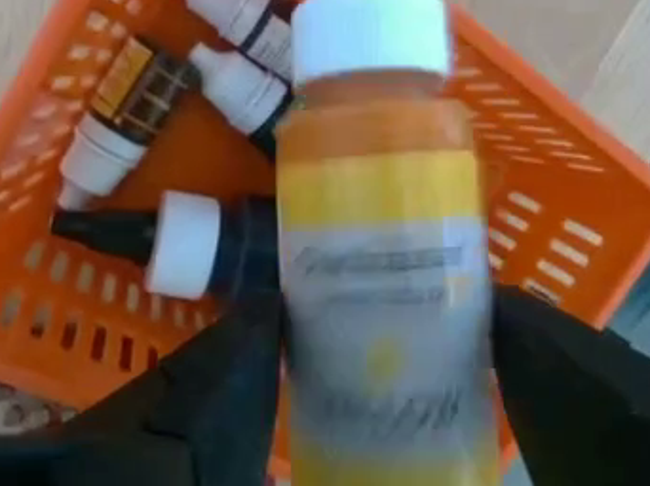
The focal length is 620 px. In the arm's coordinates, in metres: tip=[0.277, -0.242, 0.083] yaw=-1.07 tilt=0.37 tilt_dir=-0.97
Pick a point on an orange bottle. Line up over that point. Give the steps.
Orange bottle: at (382, 223)
Where the gripper would land: (383, 307)
Gap right in the image ≈ -0.007 m
Gap up in the image ≈ 0.021 m
Image right, in the arm's axes = (cos(yaw), sin(yaw)) = (cos(-1.07), sin(-1.07)) = (0.480, -0.877)
Image up, in the arm's axes = (-sin(yaw), cos(yaw)) = (0.877, 0.480)
Move = gap right · image right + gap up · image up = -0.007 · (0.480, -0.877) + 0.021 · (0.877, 0.480) = (0.015, 0.016) m
Goal = tip + move = (0.277, -0.242) + (0.015, 0.016) = (0.292, -0.226) m
Distance to move = √(0.015² + 0.016²) = 0.022 m
Lined up before the move (within 0.02 m)? 0.022 ≥ 0.02, so no
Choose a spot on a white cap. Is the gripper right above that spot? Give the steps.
White cap: at (175, 278)
Where the gripper would land: (383, 307)
Gap right in the image ≈ -0.030 m
Gap up in the image ≈ -0.012 m, ignoring height (the point only appears above the landing spot because of the viewpoint)
Image right, in the arm's axes = (cos(yaw), sin(yaw)) = (cos(-1.07), sin(-1.07)) = (0.480, -0.877)
Image up, in the arm's axes = (-sin(yaw), cos(yaw)) = (0.877, 0.480)
Move = gap right · image right + gap up · image up = -0.030 · (0.480, -0.877) + (-0.012) · (0.877, 0.480) = (-0.025, 0.021) m
Goal = tip + move = (0.277, -0.242) + (-0.025, 0.021) = (0.252, -0.221) m
Distance to move = √((-0.025)² + 0.021²) = 0.033 m
Lined up (within 0.02 m)? 0.033 ≥ 0.02, so no
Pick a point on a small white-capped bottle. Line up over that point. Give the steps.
Small white-capped bottle: at (234, 0)
Where the gripper would land: (383, 307)
Gap right in the image ≈ -0.010 m
Gap up in the image ≈ 0.052 m
Image right, in the arm's axes = (cos(yaw), sin(yaw)) = (cos(-1.07), sin(-1.07)) = (0.480, -0.877)
Image up, in the arm's axes = (-sin(yaw), cos(yaw)) = (0.877, 0.480)
Move = gap right · image right + gap up · image up = -0.010 · (0.480, -0.877) + 0.052 · (0.877, 0.480) = (0.041, 0.034) m
Goal = tip + move = (0.277, -0.242) + (0.041, 0.034) = (0.318, -0.208) m
Distance to move = √(0.041² + 0.034²) = 0.053 m
Lined up before the move (within 0.02 m)? 0.053 ≥ 0.02, so no
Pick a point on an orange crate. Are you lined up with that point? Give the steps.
Orange crate: at (31, 310)
Where the gripper would land: (383, 307)
Gap right in the image ≈ -0.063 m
Gap up in the image ≈ -0.013 m
Image right, in the arm's axes = (cos(yaw), sin(yaw)) = (cos(-1.07), sin(-1.07)) = (0.480, -0.877)
Image up, in the arm's axes = (-sin(yaw), cos(yaw)) = (0.877, 0.480)
Move = gap right · image right + gap up · image up = -0.063 · (0.480, -0.877) + (-0.013) · (0.877, 0.480) = (-0.042, 0.049) m
Goal = tip + move = (0.277, -0.242) + (-0.042, 0.049) = (0.235, -0.193) m
Distance to move = √((-0.042)² + 0.049²) = 0.065 m
Lined up (within 0.02 m)? 0.065 ≥ 0.02, so no
